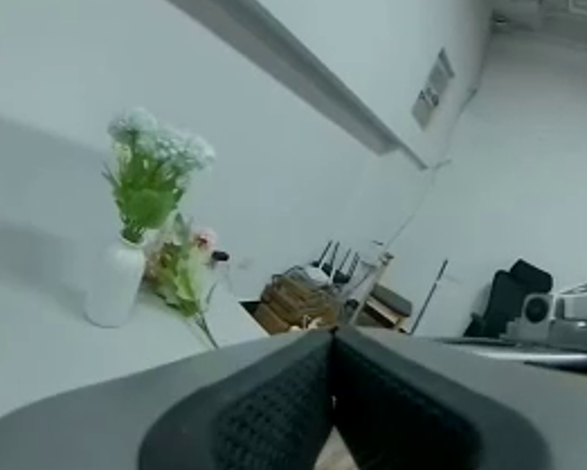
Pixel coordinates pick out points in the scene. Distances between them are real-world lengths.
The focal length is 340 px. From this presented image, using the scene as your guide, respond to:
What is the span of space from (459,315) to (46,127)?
2.772m

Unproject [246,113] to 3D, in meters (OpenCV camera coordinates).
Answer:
(-0.212, -0.521, 1.403)

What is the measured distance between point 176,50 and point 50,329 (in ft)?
3.367

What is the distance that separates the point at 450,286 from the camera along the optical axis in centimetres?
255.4

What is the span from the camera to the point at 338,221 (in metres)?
2.408

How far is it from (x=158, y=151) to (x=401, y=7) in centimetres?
172.0

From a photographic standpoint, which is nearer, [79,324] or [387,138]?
[79,324]

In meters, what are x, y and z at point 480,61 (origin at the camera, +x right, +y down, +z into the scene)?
(1.690, -1.535, 2.522)

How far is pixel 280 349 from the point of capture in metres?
0.102

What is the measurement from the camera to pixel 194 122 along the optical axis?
1.266m

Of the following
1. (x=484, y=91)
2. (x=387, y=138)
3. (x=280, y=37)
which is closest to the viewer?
(x=280, y=37)

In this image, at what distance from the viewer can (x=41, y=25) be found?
2.429 feet

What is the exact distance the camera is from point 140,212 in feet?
1.308

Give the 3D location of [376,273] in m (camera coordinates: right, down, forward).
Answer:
(0.615, 0.296, 2.507)

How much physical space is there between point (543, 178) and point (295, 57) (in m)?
2.149

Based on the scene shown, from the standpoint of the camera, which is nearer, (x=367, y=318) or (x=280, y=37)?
(x=280, y=37)

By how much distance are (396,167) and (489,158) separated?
2.675 feet

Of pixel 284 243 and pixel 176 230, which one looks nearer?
pixel 176 230

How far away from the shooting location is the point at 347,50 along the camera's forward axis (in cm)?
139.1

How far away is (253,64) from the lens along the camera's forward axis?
1.286m

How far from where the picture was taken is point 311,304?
208.0 cm

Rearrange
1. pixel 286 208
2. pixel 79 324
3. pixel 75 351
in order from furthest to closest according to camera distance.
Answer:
1. pixel 286 208
2. pixel 79 324
3. pixel 75 351

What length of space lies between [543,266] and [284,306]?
1905mm
